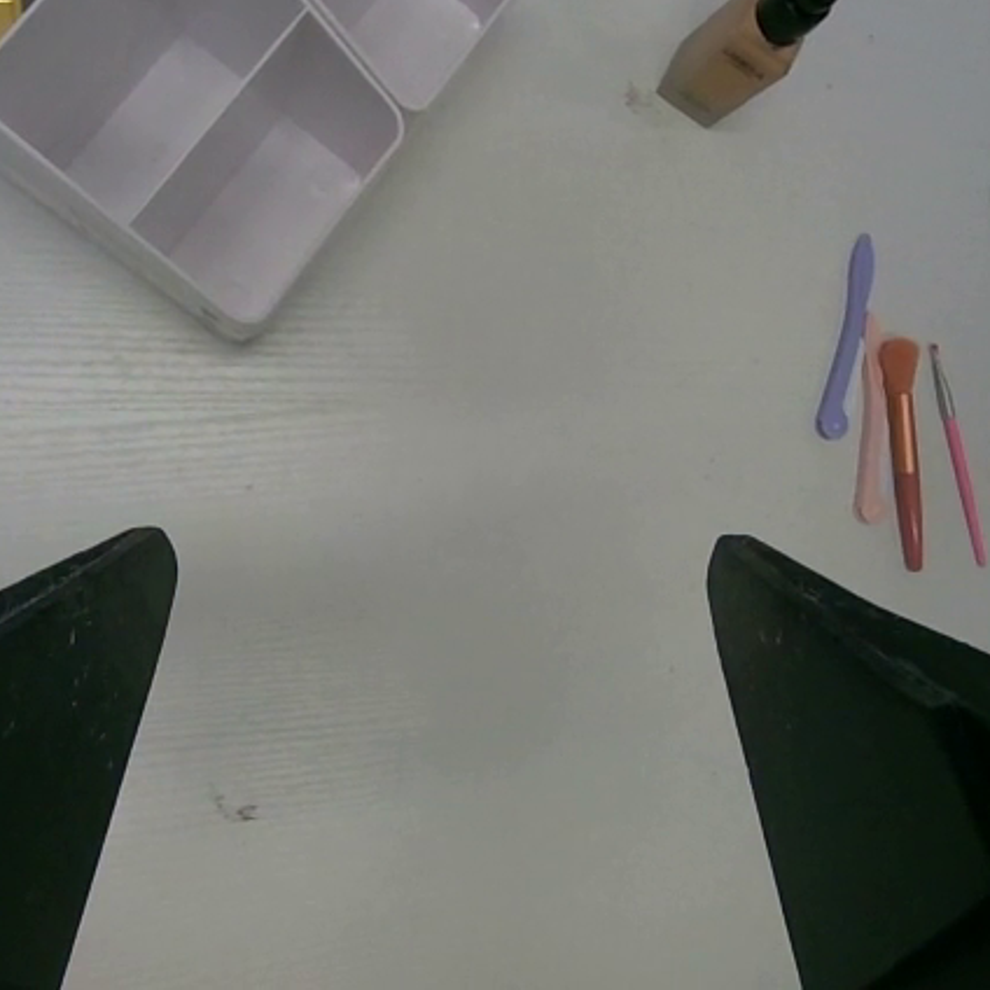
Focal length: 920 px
Input: right or left: where does the square tan bottle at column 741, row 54 have to go to get to the white box at column 199, row 89?
Output: left
Input: Picture the gripper moving 12 centimeters forward the way it points: would its fingertips end up past the white box at column 199, row 89?
Output: no
Input: Would the fingertips stop short of the square tan bottle with the gripper advancing 55 centimeters?
Output: no
